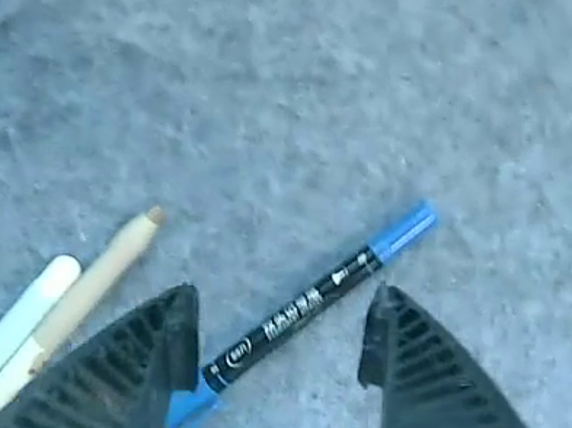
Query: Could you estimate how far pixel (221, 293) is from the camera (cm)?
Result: Roughly 23.9 cm.
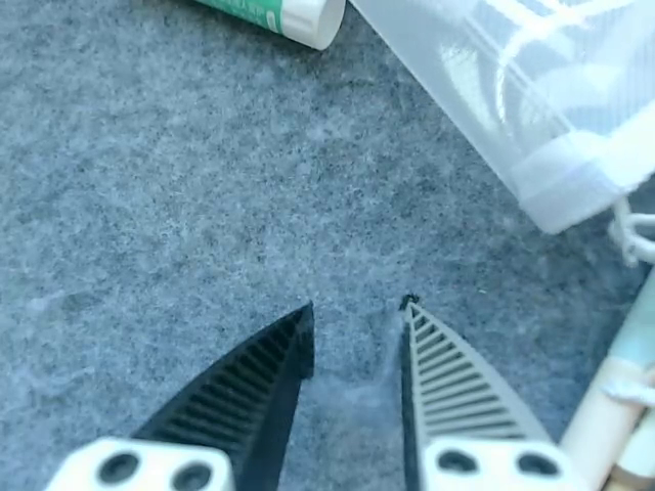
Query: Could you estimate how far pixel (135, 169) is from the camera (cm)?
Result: Roughly 15.4 cm.
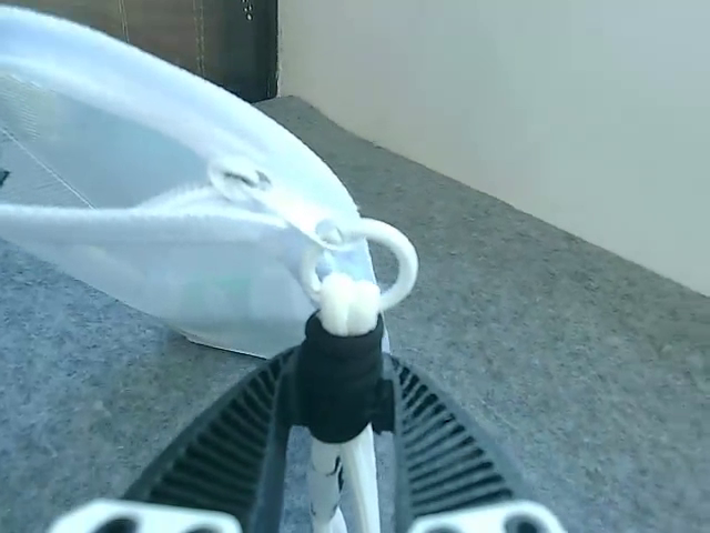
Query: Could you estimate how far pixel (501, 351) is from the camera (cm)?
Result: Roughly 31.6 cm.
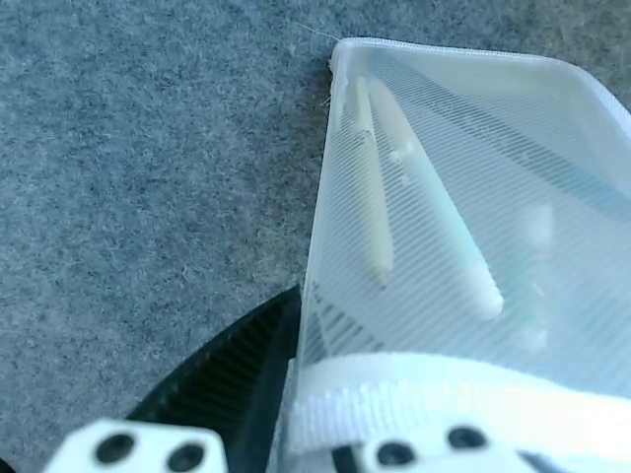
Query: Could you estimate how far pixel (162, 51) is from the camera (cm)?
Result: Roughly 26.7 cm.
